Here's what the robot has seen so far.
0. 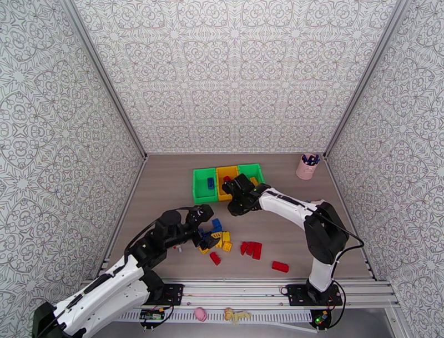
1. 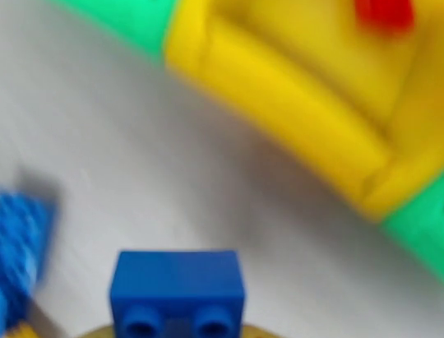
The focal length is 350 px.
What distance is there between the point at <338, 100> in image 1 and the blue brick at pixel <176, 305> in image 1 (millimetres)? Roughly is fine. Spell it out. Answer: One hundred forty-one millimetres.
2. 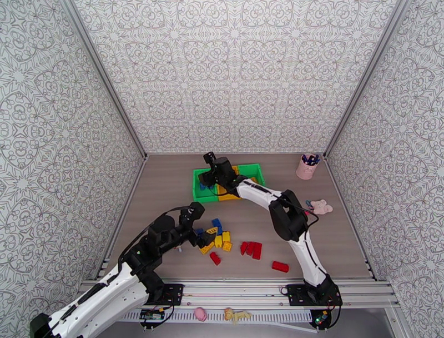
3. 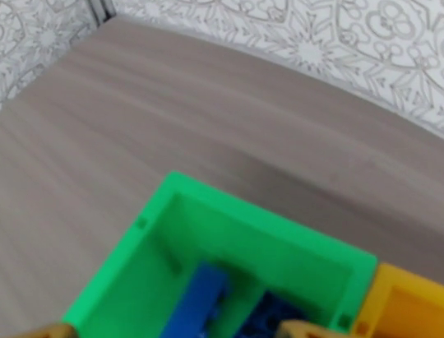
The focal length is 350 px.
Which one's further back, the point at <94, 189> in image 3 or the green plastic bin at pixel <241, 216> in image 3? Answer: The point at <94, 189> in image 3.
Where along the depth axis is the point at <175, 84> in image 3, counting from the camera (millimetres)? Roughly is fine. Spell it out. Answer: Three hundred fifty-five millimetres.
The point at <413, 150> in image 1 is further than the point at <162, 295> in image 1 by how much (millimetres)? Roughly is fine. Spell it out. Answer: Fifty-eight millimetres.
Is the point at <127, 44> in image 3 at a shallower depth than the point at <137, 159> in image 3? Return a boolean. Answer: False
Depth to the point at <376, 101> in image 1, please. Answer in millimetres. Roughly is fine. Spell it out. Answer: One hundred seventy-three millimetres.
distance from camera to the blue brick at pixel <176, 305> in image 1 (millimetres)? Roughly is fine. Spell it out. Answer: Sixty-nine millimetres.
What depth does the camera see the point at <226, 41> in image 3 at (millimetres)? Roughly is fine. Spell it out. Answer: Four hundred twenty-two millimetres.
